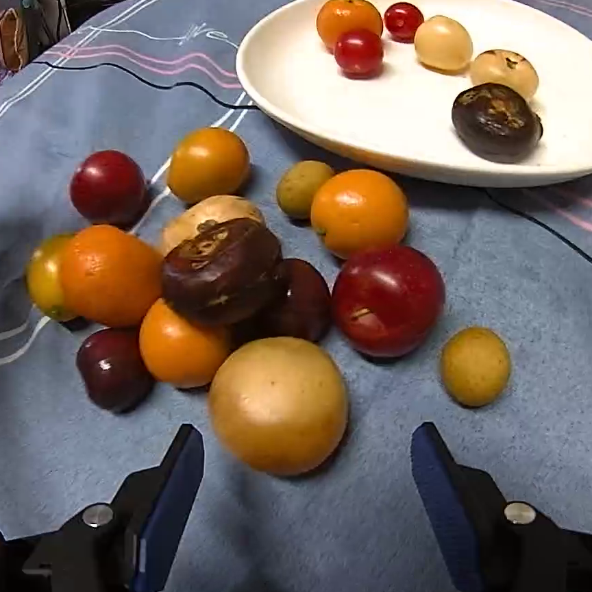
Trimming one side off the image so that the white oval plate at pixel column 392, row 120 stays in, which side goes, the left or right? left
Which way should the camera turn, right or left, for the red fruit at pixel column 389, row 293 to still be visible after whatever is at the centre of the current view has left the frame? right
Which way, left or right, would the small yellow fruit at pixel column 473, row 358 travel in the picture if someone kicked it straight away from the red tomato at pixel column 358, row 52? right
With a depth crop keeping only points closer than some threshold, which of the red tomato at pixel column 358, row 52 or the small yellow fruit at pixel column 473, row 358 could be kept while the other is removed? the small yellow fruit
Between saying the red fruit at pixel column 389, row 293 is on the photo's right and saying it is on the photo's left, which is accurate, the second or the first? the first
